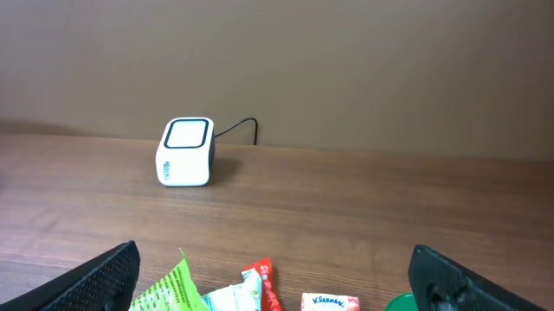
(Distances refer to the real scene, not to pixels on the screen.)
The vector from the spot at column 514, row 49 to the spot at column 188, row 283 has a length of 25 in.
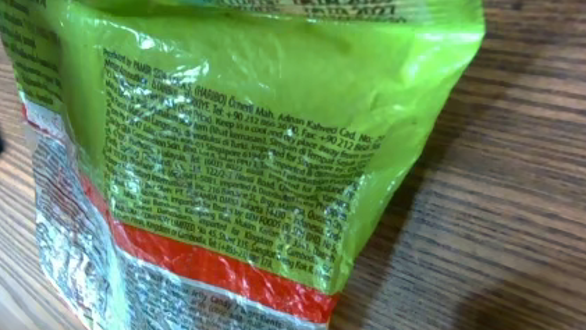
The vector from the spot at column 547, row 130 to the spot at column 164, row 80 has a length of 3 in.
